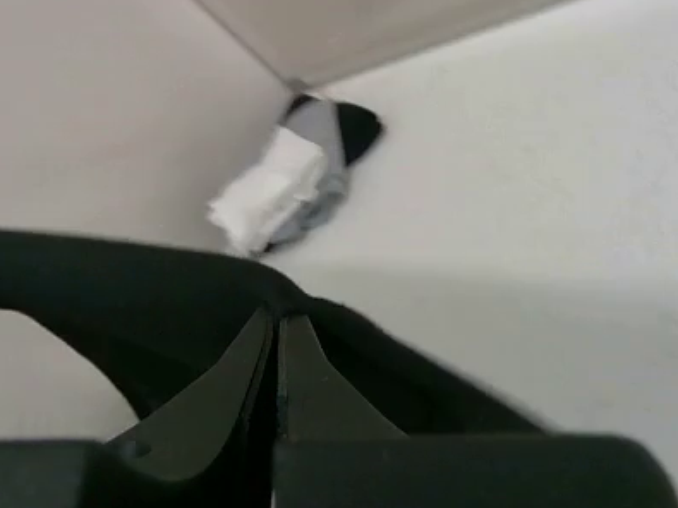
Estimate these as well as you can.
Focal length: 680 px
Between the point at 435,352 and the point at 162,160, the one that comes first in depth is the point at 435,352.
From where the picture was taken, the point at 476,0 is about 79.6 cm away.
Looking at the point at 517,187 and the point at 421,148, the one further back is the point at 421,148.
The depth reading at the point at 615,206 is 53.6 cm.
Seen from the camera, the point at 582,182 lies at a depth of 57.0 cm.
